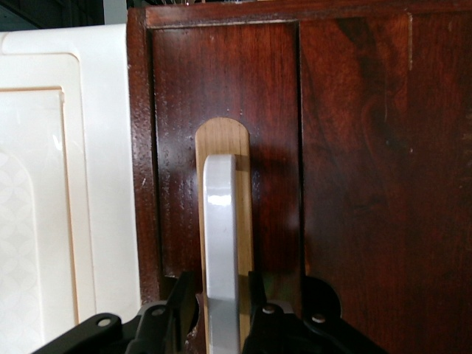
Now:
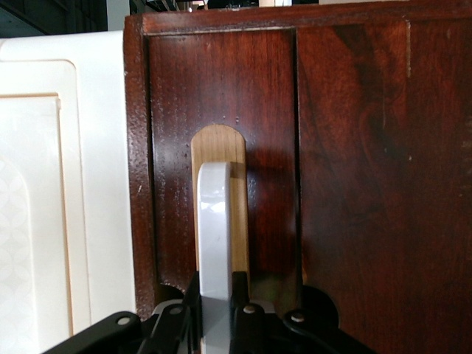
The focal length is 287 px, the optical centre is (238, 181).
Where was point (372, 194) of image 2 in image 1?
[373, 186]
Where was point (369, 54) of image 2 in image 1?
[371, 47]
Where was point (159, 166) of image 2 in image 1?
[163, 159]
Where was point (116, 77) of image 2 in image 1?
[119, 71]
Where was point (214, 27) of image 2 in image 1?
[217, 20]
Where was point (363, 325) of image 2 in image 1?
[364, 315]
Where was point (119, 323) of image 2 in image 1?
on the gripper
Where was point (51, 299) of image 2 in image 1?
[56, 291]
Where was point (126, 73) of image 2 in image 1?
[129, 66]
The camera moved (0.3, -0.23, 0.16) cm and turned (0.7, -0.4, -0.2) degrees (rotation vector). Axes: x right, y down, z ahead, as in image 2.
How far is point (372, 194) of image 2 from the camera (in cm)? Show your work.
Match in image 1: (373, 186)
Lens distortion: small
Corrected for the turn = (373, 186) rotated by (-0.7, 0.4, 0.2) degrees = (375, 190)
Disparity in y = 190 - 194 = -4 px, too small to triangulate
Estimated depth ≈ 15.0 cm
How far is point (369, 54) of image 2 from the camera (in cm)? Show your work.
Match in image 1: (371, 47)
Lens distortion: small
Corrected for the turn = (371, 47) rotated by (-0.7, 0.4, 0.2) degrees = (373, 51)
Disparity in x = 373 - 369 = 4 px, too small to triangulate
Estimated depth ≈ 14.5 cm
